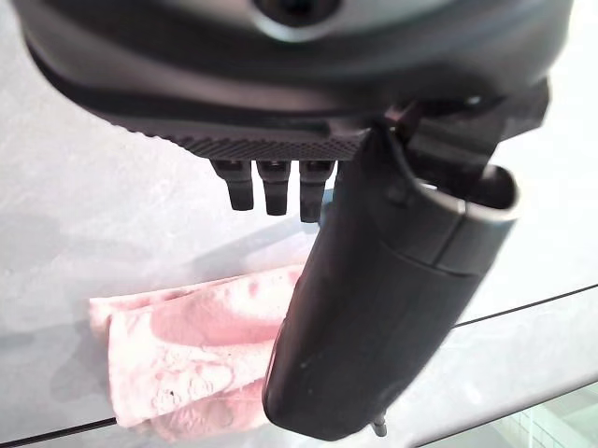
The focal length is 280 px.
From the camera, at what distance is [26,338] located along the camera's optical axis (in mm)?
367

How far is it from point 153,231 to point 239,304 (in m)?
0.156

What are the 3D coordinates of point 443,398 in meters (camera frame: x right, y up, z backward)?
(0.273, -0.314, -0.540)

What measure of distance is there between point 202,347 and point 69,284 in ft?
0.639

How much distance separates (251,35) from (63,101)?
431 millimetres

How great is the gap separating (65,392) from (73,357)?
54mm

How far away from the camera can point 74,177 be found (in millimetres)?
353

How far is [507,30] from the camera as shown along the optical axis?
3.8 centimetres

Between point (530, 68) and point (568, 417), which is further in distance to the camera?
point (568, 417)

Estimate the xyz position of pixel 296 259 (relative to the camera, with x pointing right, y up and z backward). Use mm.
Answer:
(-5, -40, -428)

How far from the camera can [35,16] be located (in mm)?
45

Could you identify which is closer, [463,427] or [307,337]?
[307,337]

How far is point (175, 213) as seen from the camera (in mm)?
383

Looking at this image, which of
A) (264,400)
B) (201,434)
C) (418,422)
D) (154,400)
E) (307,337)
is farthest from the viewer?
(418,422)

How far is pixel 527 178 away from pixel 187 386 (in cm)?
59.4

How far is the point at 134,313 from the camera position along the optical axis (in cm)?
33.4

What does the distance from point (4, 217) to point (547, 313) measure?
0.898 m

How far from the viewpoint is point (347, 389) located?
0.063 metres

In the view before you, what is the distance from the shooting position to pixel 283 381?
7.4 cm

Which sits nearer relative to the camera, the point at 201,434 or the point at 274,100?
the point at 274,100

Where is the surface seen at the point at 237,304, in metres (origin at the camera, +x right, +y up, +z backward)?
(-0.077, -0.088, -0.349)

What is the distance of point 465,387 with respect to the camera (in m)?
0.550

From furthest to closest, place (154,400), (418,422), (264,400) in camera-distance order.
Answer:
(418,422) > (154,400) > (264,400)
